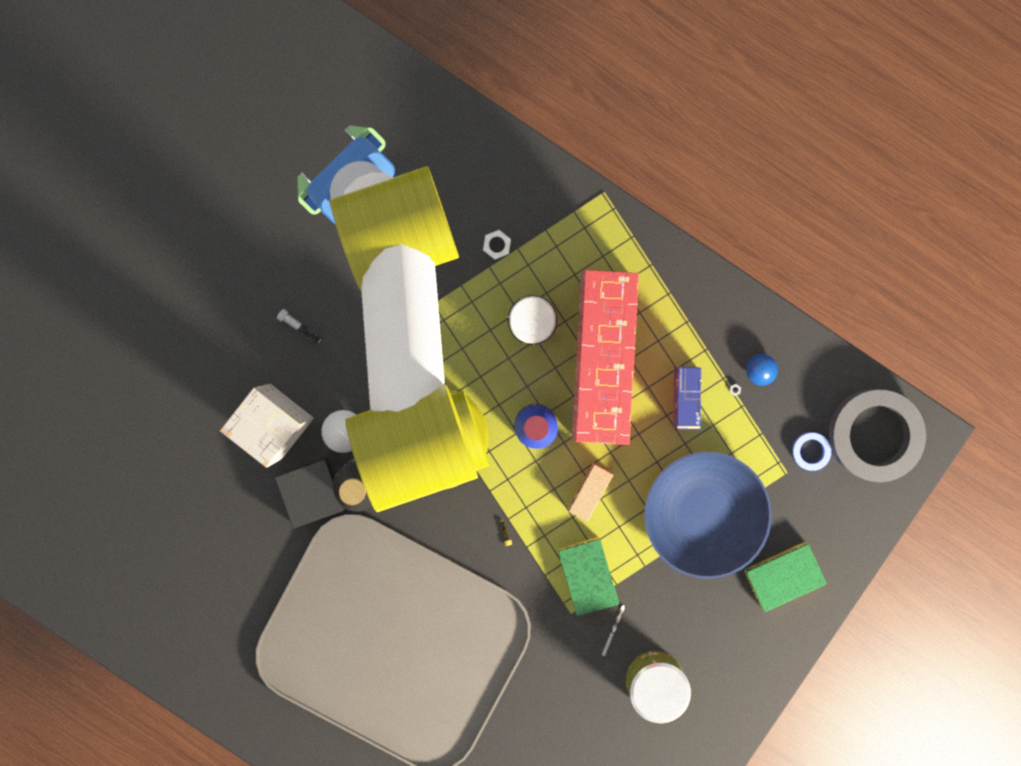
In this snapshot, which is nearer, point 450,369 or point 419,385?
point 419,385

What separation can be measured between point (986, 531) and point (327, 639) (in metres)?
1.302

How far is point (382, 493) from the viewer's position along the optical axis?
2237mm

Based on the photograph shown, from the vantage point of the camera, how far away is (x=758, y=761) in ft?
12.297

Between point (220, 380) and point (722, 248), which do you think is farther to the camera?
point (722, 248)

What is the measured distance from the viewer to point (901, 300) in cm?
373.0

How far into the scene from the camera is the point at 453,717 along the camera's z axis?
9.582 feet

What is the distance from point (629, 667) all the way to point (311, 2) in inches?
36.68

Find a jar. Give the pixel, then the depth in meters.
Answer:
[532, 319], 2.781 meters

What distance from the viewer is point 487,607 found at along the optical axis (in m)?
2.917

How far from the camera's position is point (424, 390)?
88.77 inches

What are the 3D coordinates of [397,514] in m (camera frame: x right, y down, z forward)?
(-0.143, 0.167, 2.917)

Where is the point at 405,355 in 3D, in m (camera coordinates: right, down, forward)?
(-0.103, -0.027, 2.259)

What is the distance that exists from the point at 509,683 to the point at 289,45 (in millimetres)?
854

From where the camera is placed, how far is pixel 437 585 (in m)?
2.917

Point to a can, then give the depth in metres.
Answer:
[658, 687], 2.813 metres

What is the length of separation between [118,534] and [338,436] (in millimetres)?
314

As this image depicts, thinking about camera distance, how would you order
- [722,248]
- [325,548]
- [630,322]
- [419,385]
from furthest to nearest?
[722,248], [325,548], [630,322], [419,385]

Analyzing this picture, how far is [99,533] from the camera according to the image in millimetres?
2918
